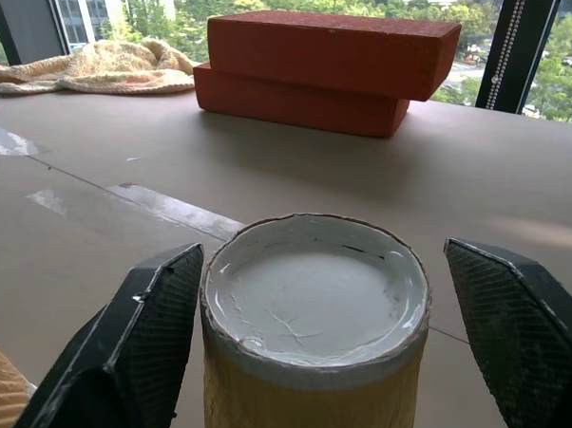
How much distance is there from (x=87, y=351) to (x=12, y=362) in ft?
0.407

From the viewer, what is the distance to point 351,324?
0.073m

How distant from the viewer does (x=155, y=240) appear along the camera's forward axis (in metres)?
0.223

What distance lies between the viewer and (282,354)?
0.066 meters

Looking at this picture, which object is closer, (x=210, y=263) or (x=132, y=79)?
(x=210, y=263)

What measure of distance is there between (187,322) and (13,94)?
0.556 metres

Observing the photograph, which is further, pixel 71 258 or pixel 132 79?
pixel 132 79

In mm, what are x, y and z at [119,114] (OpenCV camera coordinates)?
(-186, -111, 418)

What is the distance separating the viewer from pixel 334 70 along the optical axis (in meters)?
0.318

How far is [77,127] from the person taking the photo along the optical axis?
0.380m

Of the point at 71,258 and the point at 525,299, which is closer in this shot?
the point at 525,299

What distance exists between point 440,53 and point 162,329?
0.286 metres

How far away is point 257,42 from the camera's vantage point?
344 millimetres

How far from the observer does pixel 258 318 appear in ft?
0.242

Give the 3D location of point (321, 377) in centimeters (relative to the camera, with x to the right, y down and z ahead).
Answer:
(0.6, 2.8, 6.5)

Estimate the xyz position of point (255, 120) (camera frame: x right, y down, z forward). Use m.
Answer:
(-0.033, -0.100, 0.405)

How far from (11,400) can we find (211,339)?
0.103 meters

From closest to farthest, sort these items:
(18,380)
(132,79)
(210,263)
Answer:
(210,263) → (18,380) → (132,79)

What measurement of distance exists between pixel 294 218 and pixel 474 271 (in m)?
0.044

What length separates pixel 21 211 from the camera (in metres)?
0.247

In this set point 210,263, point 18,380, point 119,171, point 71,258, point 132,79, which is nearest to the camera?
point 210,263

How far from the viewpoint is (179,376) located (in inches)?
3.01

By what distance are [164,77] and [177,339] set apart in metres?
0.500
